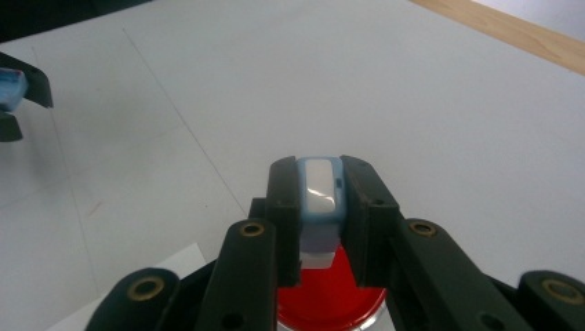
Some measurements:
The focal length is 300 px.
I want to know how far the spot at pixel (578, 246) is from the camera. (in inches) That's 6.6 inches.
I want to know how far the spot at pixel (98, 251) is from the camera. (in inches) That's 7.1 inches.
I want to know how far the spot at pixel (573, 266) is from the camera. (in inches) That's 6.4 inches.
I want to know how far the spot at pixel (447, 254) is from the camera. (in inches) That's 2.4 inches.
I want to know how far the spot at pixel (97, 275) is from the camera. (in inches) That's 6.8 inches.
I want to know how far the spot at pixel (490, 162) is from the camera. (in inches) That's 8.1 inches.
